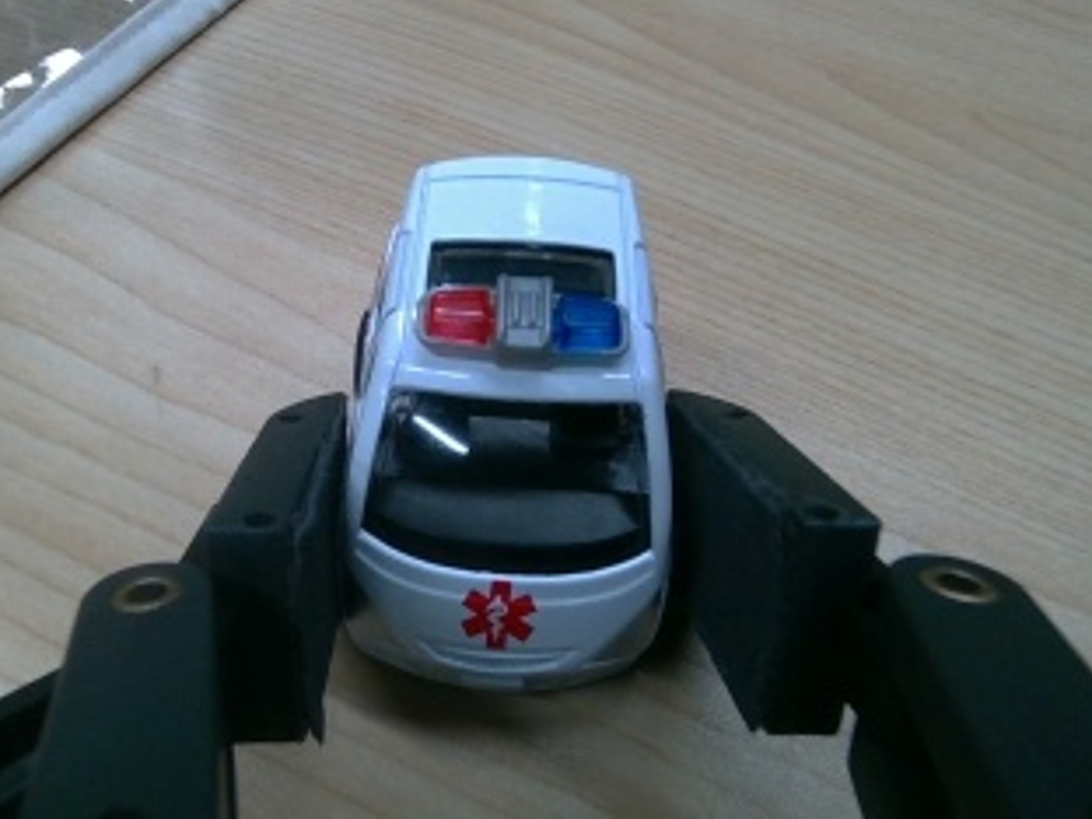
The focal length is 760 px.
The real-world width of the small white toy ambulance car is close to 32 millimetres.
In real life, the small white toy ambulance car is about 60 millimetres long.
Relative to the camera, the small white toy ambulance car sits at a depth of 79 millimetres.
